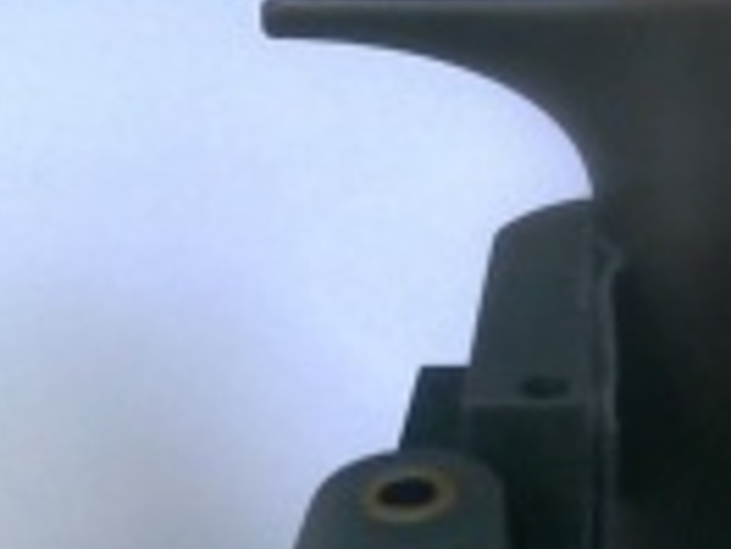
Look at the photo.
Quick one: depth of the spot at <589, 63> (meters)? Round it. 0.08 m
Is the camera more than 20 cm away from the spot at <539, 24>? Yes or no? No
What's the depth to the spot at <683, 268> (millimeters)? 87 mm
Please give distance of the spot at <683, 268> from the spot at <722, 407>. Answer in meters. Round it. 0.01 m
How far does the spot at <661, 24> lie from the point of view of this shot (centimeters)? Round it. 8 cm
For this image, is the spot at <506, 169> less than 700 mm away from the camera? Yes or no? Yes
